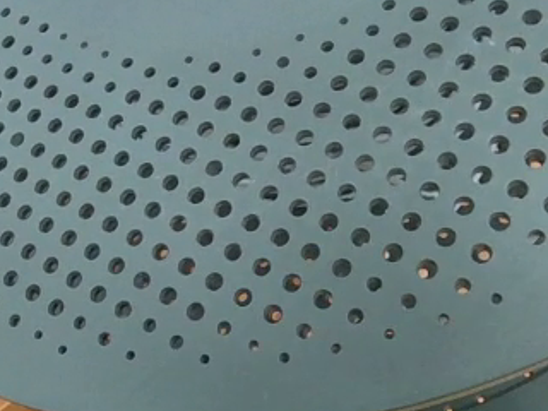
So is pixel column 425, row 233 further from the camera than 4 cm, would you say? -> Yes.
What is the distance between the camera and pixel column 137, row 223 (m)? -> Approximately 0.101 m.
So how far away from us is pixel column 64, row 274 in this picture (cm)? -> Its depth is about 10.0 cm.
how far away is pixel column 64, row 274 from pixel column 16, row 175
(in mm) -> ~19 mm
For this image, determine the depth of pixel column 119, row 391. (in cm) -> 9.2 cm.
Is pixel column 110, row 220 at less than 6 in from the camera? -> Yes.
